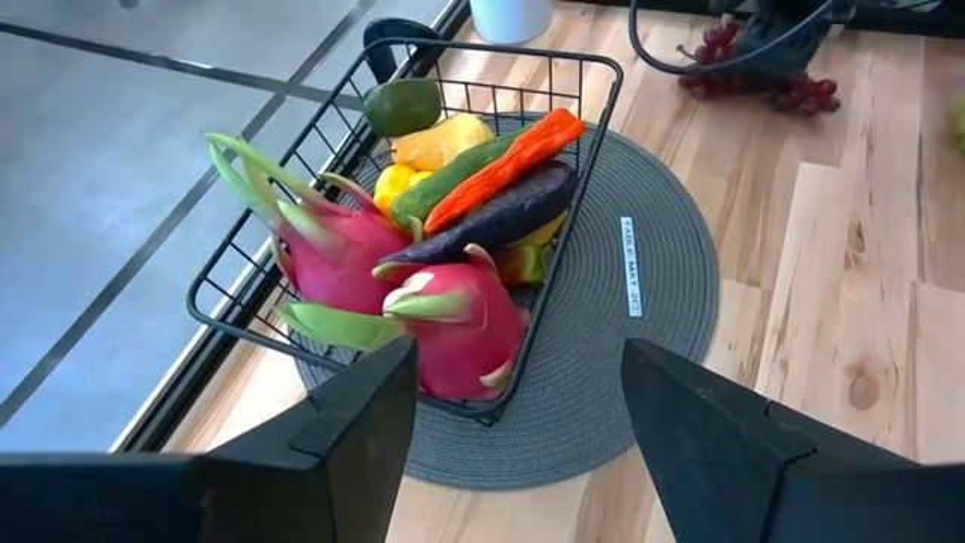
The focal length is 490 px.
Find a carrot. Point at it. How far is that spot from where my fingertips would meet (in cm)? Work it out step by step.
Where the fingertips would meet: at (530, 361), depth ≈ 11.0 cm
Carrot: at (513, 159), depth ≈ 35.3 cm
Ahead = object depth − fingertip depth = 35.3 − 11.0 = 24.3 cm
Right of the fingertips ≈ 1.0 cm
Down from the fingertips ≈ -10.4 cm
Total distance = √(ahead² + right² + down²) = √(24.3² + 1.0² + (-10.4)²) = 26.5 cm
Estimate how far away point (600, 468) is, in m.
0.330
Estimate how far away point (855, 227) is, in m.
0.388
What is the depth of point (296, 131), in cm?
185.5
